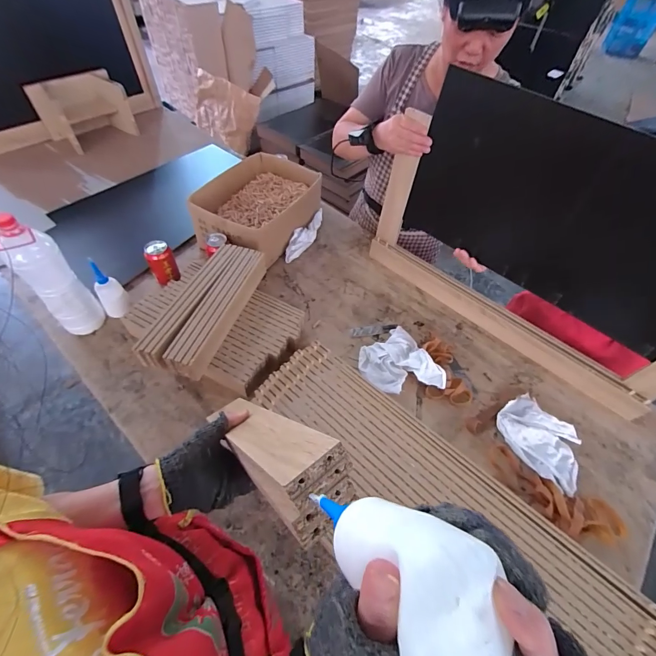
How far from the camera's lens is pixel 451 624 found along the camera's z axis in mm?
142

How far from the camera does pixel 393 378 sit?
0.816 meters

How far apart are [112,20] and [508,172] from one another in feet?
5.180

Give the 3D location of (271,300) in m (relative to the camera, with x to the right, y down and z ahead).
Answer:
(-0.143, -0.070, 0.864)

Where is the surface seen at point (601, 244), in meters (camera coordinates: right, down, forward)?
(0.541, -0.166, 0.678)

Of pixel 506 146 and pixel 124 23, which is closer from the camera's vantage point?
pixel 506 146

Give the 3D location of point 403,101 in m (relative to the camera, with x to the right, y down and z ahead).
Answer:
(0.197, -0.591, 0.892)

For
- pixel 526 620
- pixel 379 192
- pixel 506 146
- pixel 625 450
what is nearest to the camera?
pixel 526 620

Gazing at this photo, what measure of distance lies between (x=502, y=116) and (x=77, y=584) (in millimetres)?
879

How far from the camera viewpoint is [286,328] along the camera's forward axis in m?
0.813

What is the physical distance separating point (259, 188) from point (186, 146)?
2.268 feet

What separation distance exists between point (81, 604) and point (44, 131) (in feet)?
5.650

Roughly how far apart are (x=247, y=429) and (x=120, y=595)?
0.706ft

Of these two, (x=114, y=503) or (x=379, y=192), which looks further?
(x=379, y=192)

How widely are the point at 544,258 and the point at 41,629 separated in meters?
0.924

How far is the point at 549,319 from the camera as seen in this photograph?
89.6 cm

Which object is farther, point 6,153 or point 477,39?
point 6,153

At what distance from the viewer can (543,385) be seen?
2.762 ft

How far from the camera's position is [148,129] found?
1502 millimetres

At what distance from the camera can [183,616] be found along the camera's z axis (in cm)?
33.8

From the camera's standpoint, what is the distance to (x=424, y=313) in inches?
37.38

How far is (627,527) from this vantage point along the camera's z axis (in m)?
0.666

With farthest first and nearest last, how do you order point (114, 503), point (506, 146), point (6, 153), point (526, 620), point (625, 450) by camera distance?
point (6, 153) → point (625, 450) → point (506, 146) → point (114, 503) → point (526, 620)
